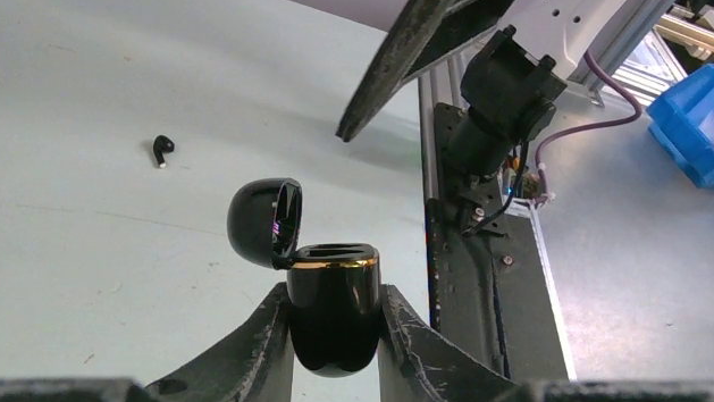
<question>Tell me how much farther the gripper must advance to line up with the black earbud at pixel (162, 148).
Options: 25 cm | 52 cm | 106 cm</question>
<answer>25 cm</answer>
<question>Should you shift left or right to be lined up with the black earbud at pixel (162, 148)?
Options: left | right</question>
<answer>left</answer>
